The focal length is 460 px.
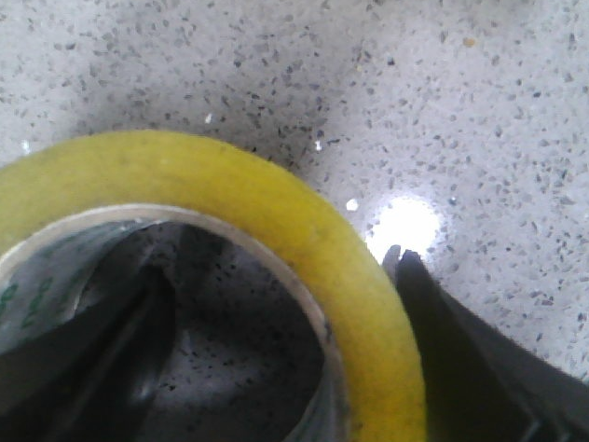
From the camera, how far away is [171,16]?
0.137 meters

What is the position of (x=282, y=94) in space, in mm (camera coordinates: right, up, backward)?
(-4, 38, -136)

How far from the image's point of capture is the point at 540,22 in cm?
13.4

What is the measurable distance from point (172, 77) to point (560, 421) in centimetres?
12.6

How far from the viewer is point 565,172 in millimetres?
134

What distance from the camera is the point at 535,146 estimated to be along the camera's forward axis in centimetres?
13.4

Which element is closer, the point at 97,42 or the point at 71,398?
the point at 71,398

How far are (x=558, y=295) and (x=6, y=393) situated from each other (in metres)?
0.136

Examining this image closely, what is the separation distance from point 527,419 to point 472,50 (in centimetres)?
10.6

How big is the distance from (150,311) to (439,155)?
0.298ft

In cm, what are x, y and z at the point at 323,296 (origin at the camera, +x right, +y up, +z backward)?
(0.6, -1.4, -8.8)

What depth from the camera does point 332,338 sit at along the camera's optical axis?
89 mm

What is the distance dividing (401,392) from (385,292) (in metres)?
0.019

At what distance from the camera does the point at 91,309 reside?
8.9cm

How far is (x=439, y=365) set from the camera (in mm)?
94

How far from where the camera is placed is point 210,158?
0.089 metres

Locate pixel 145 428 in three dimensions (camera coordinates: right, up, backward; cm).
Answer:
(-4.4, -6.1, -13.9)

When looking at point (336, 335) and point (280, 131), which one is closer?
point (336, 335)

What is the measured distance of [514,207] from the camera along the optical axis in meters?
0.135

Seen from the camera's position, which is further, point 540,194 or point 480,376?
point 540,194

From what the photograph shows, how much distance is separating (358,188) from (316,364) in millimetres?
53
